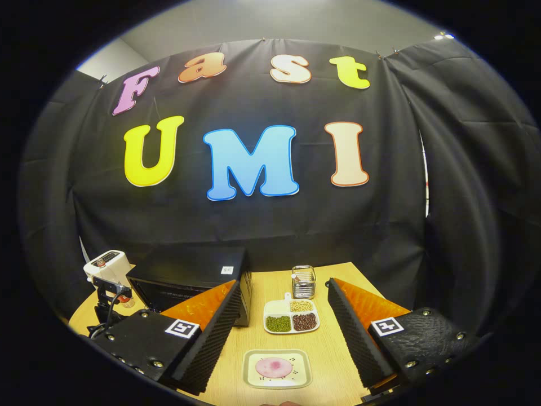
The z-distance from the camera to the spot at <413, 176> is 23.2 in.
As far as I can tell, the spot at <398, 219> is 25.1 in from the camera.
The depth of the spot at <226, 141> is 23.5 in.
A straight line from the spot at <226, 141> to the spot at <413, 176> would be 30.5 in long.
The direct distance between the spot at <357, 88> and the spot at <281, 126> works out to 16.8 in.
The spot at <357, 88> has a depth from the camera of 22.6 in.
